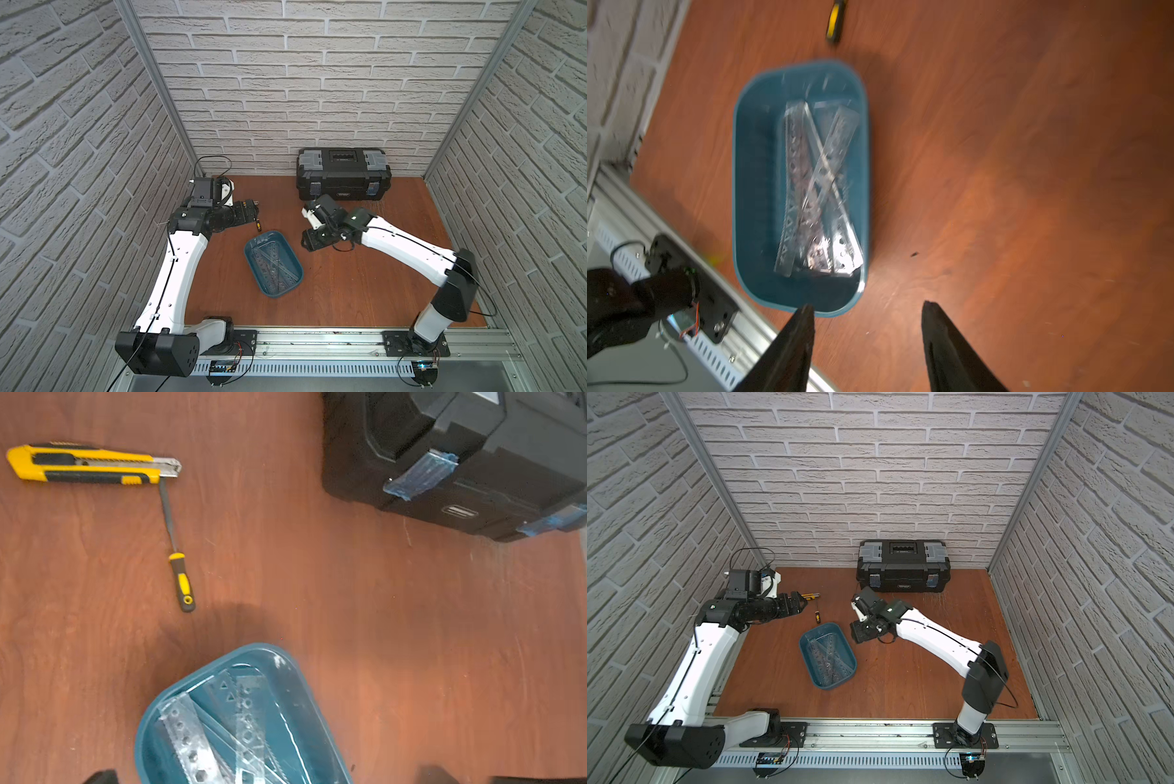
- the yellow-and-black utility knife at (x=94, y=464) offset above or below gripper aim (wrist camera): Up: 55 mm
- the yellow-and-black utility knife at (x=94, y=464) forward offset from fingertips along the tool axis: 287 mm
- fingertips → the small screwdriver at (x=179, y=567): 283 mm
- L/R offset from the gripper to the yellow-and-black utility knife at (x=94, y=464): Left: 180 mm
